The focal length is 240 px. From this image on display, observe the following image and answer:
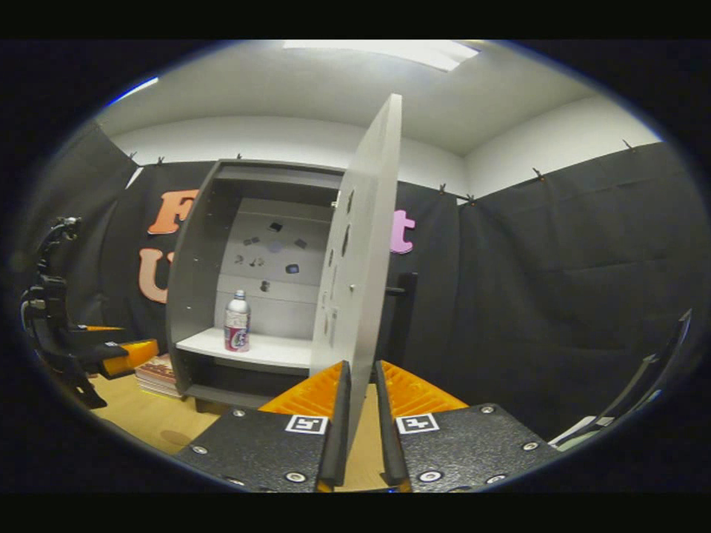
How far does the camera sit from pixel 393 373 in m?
0.112

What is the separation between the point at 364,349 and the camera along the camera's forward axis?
11.8cm

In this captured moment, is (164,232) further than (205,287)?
Yes

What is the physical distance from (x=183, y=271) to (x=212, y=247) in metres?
0.138

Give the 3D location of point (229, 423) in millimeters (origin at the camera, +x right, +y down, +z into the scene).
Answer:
(-42, 58, 53)

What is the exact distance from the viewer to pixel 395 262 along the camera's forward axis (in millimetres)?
1001

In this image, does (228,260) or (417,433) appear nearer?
(417,433)

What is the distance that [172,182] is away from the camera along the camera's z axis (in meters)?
0.693

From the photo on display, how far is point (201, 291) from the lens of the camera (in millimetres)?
466

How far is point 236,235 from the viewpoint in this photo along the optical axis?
1.944 feet

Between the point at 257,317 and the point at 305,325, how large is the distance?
13.5 cm

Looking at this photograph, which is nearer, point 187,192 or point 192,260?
point 192,260

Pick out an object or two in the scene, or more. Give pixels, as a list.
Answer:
- bottle (237, 322)
- door (362, 275)

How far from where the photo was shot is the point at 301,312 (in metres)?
0.612

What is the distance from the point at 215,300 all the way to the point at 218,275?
0.258 feet

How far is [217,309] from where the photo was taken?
1.828ft

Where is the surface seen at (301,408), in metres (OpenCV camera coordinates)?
(-0.022, 0.063, 0.075)

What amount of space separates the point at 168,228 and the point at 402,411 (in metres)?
0.987
